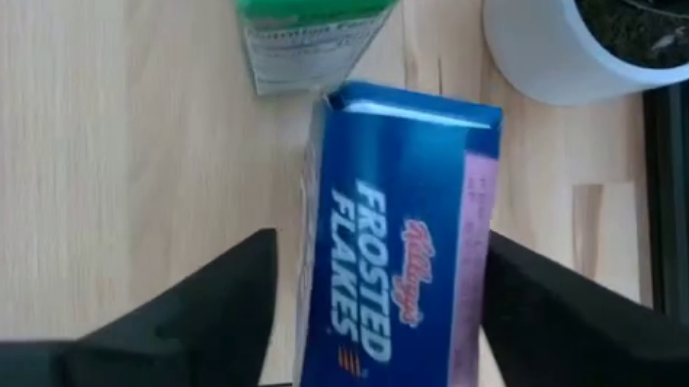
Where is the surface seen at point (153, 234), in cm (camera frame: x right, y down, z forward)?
(-8.4, 1.8, 20.4)

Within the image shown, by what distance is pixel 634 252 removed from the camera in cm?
29.0

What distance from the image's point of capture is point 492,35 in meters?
0.255

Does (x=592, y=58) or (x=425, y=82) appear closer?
(x=592, y=58)

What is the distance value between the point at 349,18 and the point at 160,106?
0.419 feet

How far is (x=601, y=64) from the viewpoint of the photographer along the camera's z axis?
7.98 inches

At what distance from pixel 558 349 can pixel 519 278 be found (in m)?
0.014

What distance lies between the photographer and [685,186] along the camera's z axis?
276 millimetres

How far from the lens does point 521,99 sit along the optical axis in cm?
27.5

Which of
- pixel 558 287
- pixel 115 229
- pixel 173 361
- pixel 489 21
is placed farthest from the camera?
pixel 489 21

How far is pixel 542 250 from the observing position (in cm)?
28.1

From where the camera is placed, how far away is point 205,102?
208mm

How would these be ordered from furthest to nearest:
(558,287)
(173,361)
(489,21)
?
(489,21), (558,287), (173,361)

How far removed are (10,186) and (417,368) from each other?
0.192 m

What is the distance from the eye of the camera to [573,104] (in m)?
0.263

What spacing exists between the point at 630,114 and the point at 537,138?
0.203 feet

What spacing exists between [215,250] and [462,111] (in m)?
0.153

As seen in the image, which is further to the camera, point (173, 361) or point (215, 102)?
point (215, 102)

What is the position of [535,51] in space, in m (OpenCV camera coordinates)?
(0.091, -0.068, 0.224)

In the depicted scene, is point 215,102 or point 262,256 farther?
point 215,102

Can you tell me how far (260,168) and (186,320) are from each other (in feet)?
0.499

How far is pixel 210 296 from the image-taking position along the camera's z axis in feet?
0.232

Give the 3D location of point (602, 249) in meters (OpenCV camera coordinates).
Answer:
(0.154, 0.033, 0.287)
